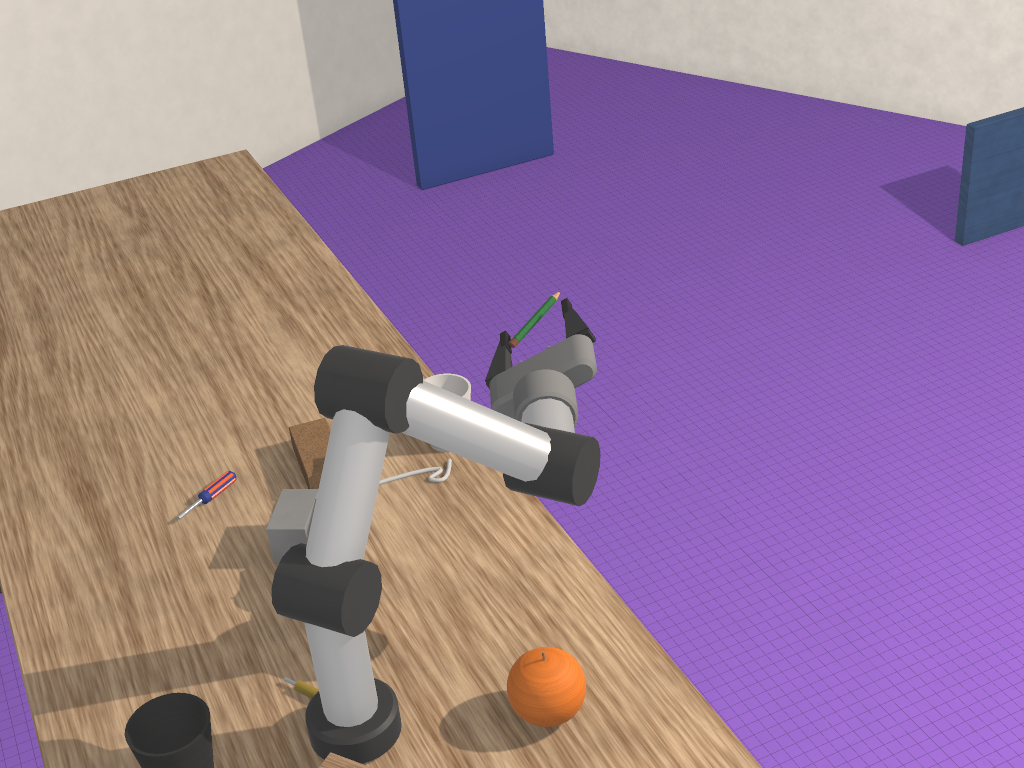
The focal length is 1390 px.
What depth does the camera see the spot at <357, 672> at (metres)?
1.26
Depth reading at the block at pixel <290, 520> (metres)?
1.53
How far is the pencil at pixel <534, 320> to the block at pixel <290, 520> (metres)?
0.35
